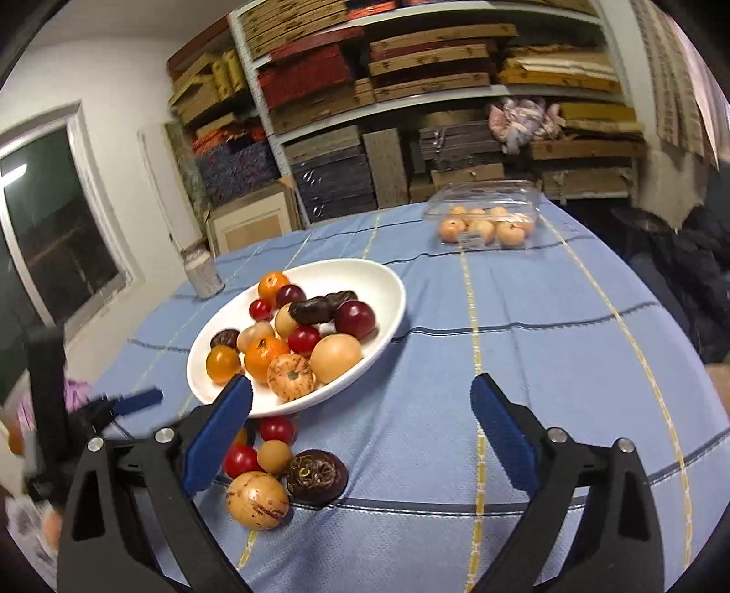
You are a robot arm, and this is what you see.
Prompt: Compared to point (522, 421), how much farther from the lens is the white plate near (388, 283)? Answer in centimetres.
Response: 24

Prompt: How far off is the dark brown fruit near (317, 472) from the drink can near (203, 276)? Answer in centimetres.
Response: 46

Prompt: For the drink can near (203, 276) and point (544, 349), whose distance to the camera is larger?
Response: drink can near (203, 276)

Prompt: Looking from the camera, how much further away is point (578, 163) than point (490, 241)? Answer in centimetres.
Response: 51

